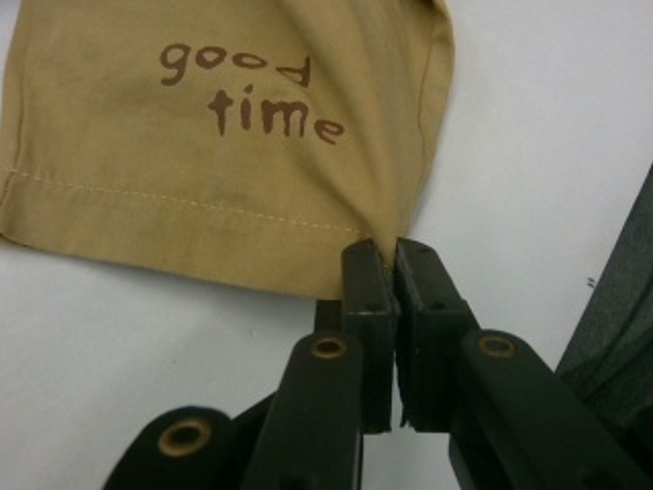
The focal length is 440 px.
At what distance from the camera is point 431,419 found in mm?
74

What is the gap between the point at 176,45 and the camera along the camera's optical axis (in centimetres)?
11.9

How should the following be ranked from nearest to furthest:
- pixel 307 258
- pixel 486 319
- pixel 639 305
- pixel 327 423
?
1. pixel 327 423
2. pixel 307 258
3. pixel 486 319
4. pixel 639 305

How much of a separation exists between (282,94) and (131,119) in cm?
3.8

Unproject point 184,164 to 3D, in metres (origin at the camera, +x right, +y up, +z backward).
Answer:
(-0.035, 0.020, -0.110)

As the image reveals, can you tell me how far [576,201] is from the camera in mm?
145

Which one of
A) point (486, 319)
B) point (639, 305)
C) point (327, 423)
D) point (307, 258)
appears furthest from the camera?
point (639, 305)

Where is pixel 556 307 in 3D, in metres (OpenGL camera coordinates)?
(0.072, -0.019, -0.134)

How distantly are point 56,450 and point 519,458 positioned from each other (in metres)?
0.110

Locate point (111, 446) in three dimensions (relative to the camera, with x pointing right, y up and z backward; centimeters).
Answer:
(-5.3, -5.0, -11.2)

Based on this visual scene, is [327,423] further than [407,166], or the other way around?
[407,166]

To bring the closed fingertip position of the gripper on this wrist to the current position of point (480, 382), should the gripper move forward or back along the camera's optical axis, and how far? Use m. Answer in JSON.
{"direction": "back", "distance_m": 0.053}

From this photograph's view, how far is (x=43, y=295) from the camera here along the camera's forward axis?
0.120 m

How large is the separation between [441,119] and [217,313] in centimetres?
9.1

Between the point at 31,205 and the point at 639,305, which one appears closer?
the point at 31,205

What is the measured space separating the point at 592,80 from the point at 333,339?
156 millimetres

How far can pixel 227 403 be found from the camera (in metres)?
0.117

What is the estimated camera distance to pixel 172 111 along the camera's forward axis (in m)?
0.113

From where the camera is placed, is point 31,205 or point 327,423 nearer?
point 327,423

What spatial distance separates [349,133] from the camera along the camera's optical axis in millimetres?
113

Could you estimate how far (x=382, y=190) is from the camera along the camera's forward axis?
0.105 metres

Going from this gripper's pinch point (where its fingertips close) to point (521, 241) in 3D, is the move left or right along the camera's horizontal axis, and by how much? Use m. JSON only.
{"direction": "right", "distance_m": 0.047}

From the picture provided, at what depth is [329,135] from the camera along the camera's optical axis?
0.366 feet

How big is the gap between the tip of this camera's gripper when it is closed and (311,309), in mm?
21

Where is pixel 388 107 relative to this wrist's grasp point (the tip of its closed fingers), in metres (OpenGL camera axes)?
(0.001, 0.043, -0.002)

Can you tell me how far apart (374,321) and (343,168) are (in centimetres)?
4.7

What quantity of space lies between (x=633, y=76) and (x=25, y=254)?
0.705 ft
